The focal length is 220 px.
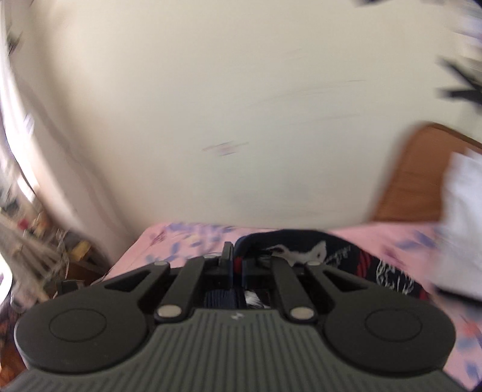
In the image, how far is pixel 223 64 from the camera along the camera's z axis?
355 mm

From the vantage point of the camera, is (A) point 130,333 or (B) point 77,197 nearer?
(A) point 130,333

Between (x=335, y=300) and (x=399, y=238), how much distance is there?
371mm

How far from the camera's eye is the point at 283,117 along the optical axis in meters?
0.374

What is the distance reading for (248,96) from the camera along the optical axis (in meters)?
0.376

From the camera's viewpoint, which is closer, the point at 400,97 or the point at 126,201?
the point at 400,97

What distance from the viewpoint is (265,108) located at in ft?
1.239

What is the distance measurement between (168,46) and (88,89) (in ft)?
1.117

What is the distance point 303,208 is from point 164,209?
436 mm

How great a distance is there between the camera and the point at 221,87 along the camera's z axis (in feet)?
1.268

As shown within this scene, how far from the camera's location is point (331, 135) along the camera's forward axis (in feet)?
1.160

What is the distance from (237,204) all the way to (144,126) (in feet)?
1.042

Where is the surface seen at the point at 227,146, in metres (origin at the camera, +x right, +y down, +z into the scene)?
(-0.033, -0.119, 0.462)

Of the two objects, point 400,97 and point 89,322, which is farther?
point 400,97

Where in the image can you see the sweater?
(304,250)

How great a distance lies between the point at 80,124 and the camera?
1.971 ft

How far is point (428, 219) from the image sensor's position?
1.057ft

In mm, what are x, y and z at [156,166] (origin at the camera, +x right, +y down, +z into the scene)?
(-239, -100, 589)
